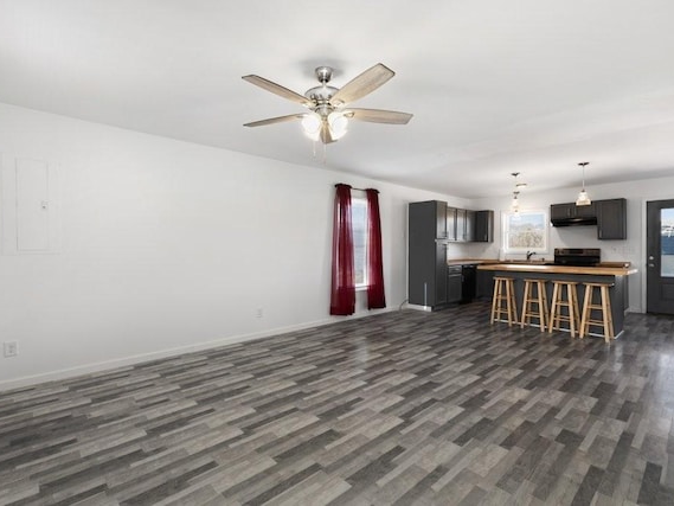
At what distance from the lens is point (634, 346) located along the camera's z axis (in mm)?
4560

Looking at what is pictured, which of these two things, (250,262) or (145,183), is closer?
(145,183)

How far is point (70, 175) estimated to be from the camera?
11.1 feet

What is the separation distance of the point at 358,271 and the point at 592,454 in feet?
14.3

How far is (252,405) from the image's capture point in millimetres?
2840

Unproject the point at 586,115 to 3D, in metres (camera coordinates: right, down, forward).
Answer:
(2.39, -1.32, 3.42)

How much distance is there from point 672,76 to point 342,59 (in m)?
2.47

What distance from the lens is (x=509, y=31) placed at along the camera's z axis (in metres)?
2.13

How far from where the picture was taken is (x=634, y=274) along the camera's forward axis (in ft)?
22.4

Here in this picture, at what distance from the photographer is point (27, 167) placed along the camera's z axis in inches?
125

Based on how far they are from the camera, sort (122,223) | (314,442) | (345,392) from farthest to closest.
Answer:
(122,223) > (345,392) > (314,442)

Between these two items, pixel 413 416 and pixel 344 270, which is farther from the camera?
pixel 344 270

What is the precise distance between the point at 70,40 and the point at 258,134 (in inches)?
76.9

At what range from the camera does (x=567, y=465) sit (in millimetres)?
2104

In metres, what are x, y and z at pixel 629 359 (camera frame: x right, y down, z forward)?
(3.29, 1.20, 4.04)

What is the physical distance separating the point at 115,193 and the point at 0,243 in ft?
3.46

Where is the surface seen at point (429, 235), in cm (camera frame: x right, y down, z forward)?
(181, -35, 693)

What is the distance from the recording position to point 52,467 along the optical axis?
2.02m

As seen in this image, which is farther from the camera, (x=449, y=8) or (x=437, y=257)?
(x=437, y=257)

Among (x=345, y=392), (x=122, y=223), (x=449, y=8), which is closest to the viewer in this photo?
(x=449, y=8)

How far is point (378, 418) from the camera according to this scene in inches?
104

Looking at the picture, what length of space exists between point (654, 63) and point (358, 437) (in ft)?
10.8

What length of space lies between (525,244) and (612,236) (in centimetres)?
170
